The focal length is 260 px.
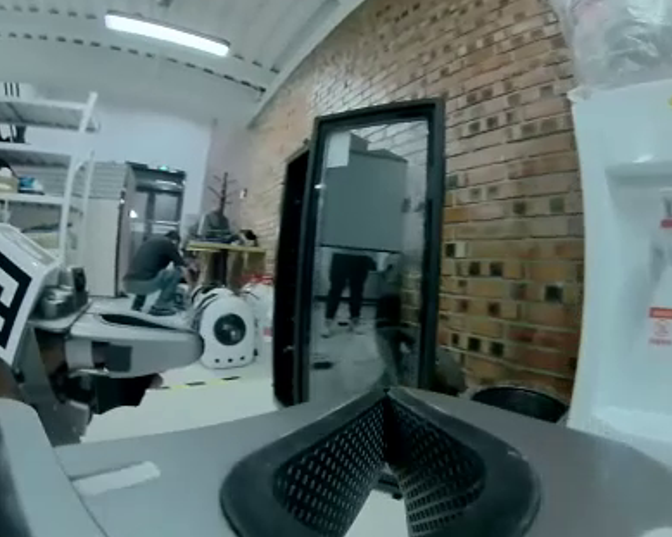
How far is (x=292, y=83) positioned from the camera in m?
2.06

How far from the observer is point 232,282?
2.47 meters

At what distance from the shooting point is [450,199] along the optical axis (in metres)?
0.80

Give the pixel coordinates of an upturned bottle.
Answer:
[617,0]

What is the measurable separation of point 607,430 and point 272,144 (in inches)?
104.90

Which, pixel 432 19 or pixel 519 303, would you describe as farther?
pixel 432 19

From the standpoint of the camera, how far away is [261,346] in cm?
157.1

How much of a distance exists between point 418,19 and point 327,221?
116.2 centimetres

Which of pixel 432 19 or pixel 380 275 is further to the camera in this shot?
pixel 432 19

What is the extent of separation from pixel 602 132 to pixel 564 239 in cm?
43.7

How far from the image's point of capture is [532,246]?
0.58 metres

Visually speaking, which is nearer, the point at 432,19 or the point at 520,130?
the point at 520,130

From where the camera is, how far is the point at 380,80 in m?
1.12

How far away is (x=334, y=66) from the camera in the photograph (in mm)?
1512

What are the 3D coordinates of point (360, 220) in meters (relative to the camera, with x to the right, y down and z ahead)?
(0.060, -0.124, 0.664)

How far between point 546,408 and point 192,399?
1296 millimetres

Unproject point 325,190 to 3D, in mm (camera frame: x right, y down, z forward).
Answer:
(-31, -212, 703)

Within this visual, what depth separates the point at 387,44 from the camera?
109.4cm
